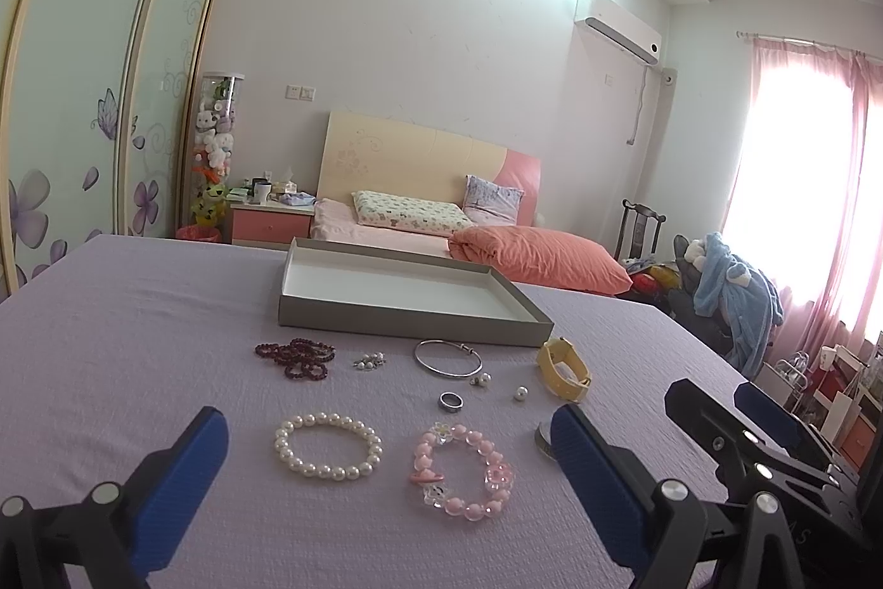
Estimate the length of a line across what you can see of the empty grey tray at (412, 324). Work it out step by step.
True size ≈ 34.2 cm
Edge pixels: (281, 281), (537, 306)
Size in pixels = √((537 - 281)² + (306 - 281)²) = 257 px
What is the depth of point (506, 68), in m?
2.21
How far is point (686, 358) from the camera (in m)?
0.53
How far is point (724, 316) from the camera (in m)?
1.47
